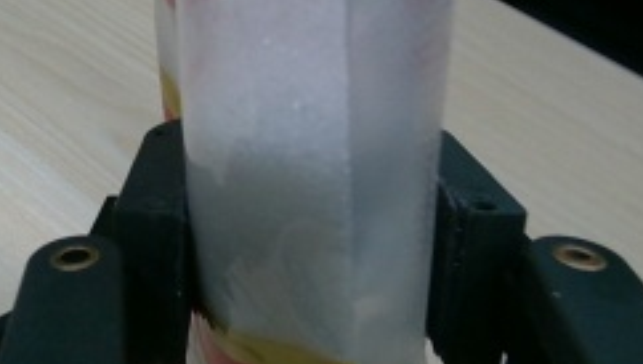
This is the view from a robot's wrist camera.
1. Estimate the camera's range to pixel (x=9, y=19). I need it in cm. A rough figure will do.
Close to 26 cm.
2. How far away does the pouch at (x=306, y=112) sit from the point where this was shot? I need it in cm. A rough figure will do.
6 cm.
3. Depth of pixel (x=421, y=253) from the viewer? I need it in cm. A rough figure will do.
I'd estimate 8 cm.
4. Depth estimate for pixel (x=639, y=33), please. I need it in cm. A rough figure will do.
Looks like 118 cm.
5. depth from camera for pixel (x=346, y=251)
I need it in cm. A rough figure will do.
Roughly 7 cm.
6. What distance is pixel (x=126, y=158) from the camera at? I need it in cm. A rough figure will do.
23 cm.
7. Range to pixel (x=248, y=325)? I need it in cm. A rough figure will do.
The camera is 8 cm from pixel (x=248, y=325).
8. Please tell me the depth of pixel (x=322, y=272) as seen from the camera. I need it in cm. A rough figure will do.
Roughly 7 cm.
